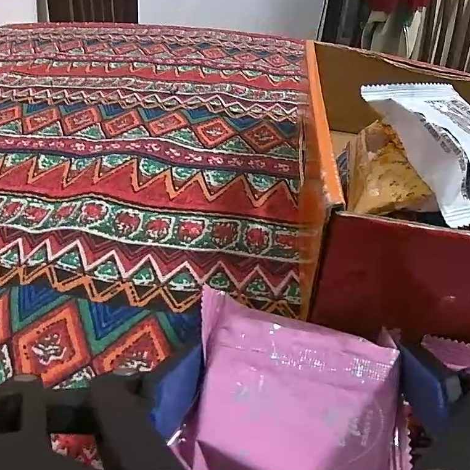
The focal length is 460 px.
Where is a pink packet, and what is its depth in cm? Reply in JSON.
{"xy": [293, 399], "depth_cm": 12.2}
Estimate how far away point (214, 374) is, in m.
0.126
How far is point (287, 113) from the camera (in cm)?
37.6
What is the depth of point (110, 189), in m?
0.250
